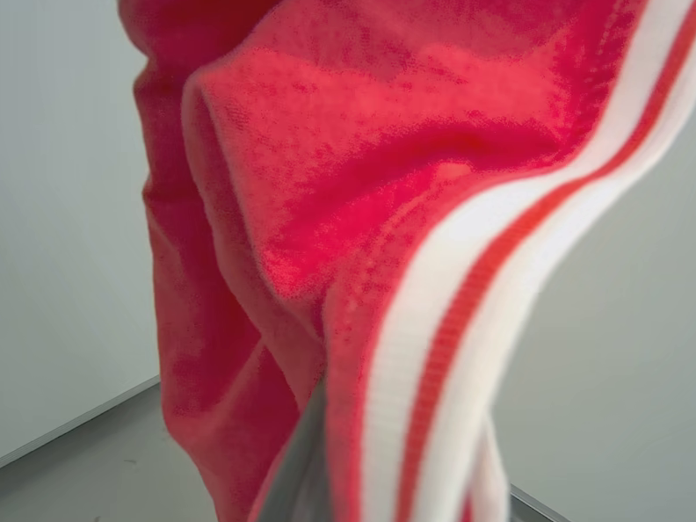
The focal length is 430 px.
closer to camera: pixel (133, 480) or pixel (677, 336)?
pixel (677, 336)

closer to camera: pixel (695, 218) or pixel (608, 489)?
pixel (695, 218)

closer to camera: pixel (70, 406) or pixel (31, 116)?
pixel (31, 116)

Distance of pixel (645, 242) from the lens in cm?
around 45.3 centimeters

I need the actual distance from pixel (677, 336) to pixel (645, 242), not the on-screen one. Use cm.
around 11.5 centimeters

